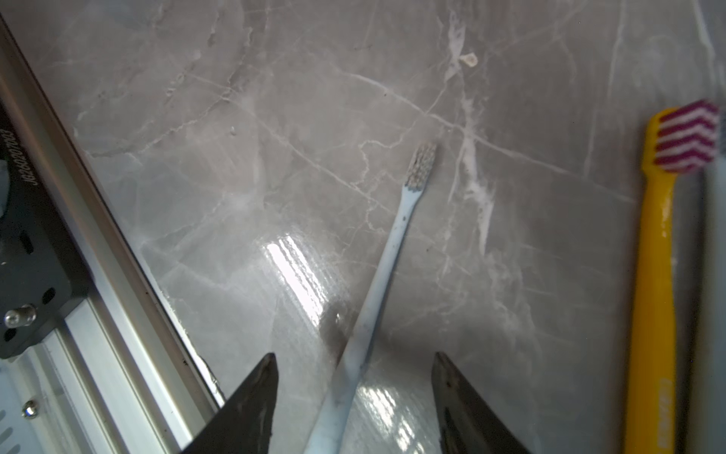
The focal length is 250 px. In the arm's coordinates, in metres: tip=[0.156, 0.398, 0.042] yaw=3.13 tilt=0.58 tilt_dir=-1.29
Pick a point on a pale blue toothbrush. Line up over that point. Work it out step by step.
Pale blue toothbrush: at (326, 436)
Where the gripper would land: (366, 340)
Offset right in the picture ≈ -0.020 m
Offset up in the picture ≈ -0.043 m
Picture right, in the arm's axes = (cos(yaw), sin(yaw)) = (cos(3.13), sin(3.13)) = (-1.000, 0.012)
Picture up, in the arm's axes = (-sin(yaw), cos(yaw)) = (-0.012, -1.000)
Move = offset right × picture right + offset up × picture up = -0.020 × (-1.000, 0.012) + (-0.043) × (-0.012, -1.000) = (0.021, 0.043) m
Target = tip + move = (0.156, 0.398) + (0.021, 0.043) = (0.177, 0.441) m
Length of the move = √(0.021² + 0.043²) = 0.048 m
Lined up before the move (within 0.02 m)? 0.048 ≥ 0.02, so no
